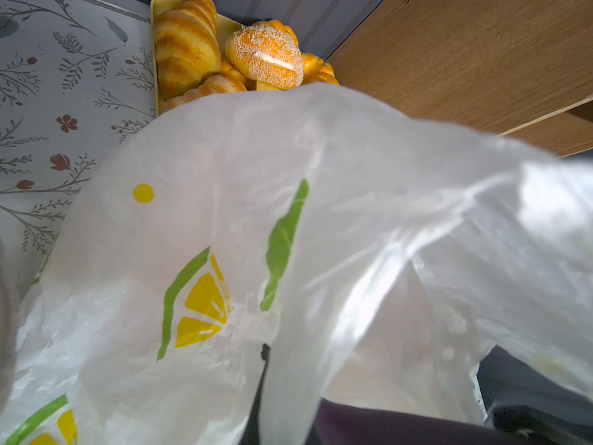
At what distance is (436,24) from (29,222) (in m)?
0.516

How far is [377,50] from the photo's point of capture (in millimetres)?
421

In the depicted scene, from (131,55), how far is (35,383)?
321mm

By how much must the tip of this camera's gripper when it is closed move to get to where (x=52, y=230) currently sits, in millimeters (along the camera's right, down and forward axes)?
(-215, -44, 117)

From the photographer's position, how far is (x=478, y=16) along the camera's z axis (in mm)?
320

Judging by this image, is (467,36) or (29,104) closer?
(29,104)

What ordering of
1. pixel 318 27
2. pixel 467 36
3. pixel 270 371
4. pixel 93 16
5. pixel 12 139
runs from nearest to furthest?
pixel 270 371, pixel 12 139, pixel 93 16, pixel 467 36, pixel 318 27

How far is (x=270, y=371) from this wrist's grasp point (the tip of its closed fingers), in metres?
0.015

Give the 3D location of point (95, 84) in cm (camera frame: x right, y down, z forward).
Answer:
(-21.8, -14.0, 25.5)

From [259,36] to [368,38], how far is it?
22.4 cm

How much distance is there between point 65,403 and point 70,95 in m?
0.271

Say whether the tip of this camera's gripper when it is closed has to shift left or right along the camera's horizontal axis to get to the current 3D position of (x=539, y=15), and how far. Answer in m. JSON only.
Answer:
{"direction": "right", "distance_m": 0.260}

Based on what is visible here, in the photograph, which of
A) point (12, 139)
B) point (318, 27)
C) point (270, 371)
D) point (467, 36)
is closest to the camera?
point (270, 371)

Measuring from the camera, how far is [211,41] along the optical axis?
0.295m

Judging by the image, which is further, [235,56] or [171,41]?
[235,56]

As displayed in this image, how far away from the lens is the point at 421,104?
37.2 centimetres

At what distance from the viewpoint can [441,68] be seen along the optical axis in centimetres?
35.1

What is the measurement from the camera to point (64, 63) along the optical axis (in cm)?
24.1

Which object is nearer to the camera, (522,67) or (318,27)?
(522,67)

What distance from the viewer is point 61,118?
231mm

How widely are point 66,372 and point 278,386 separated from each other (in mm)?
106

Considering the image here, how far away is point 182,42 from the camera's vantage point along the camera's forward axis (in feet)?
0.908

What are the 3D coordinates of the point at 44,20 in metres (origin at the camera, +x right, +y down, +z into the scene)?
(-0.259, -0.194, 0.237)

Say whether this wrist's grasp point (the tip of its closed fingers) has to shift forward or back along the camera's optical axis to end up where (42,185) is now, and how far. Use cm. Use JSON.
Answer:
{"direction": "forward", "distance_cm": 11.8}

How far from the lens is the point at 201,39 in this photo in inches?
11.25

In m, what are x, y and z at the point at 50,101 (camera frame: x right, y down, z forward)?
(-0.243, -0.111, 0.228)

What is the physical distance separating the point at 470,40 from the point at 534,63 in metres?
0.076
